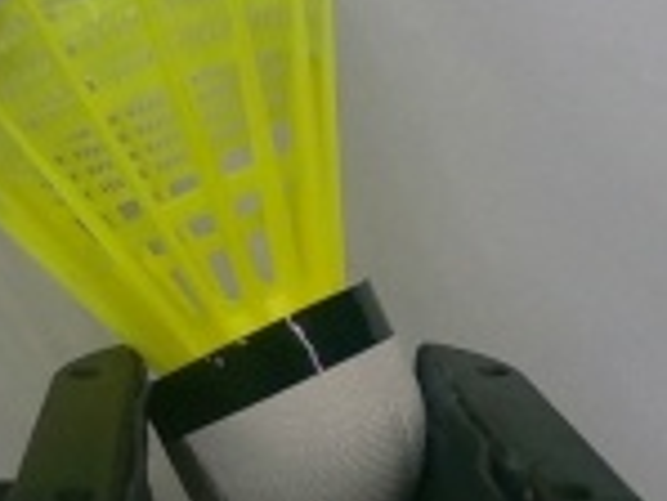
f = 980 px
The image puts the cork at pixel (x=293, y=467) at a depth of 3.0 inches.
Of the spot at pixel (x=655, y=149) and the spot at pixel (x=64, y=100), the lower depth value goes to the spot at pixel (x=64, y=100).
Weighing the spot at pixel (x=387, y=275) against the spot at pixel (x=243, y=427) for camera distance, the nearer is the spot at pixel (x=243, y=427).
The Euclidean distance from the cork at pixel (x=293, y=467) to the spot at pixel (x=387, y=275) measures 2.8 inches.
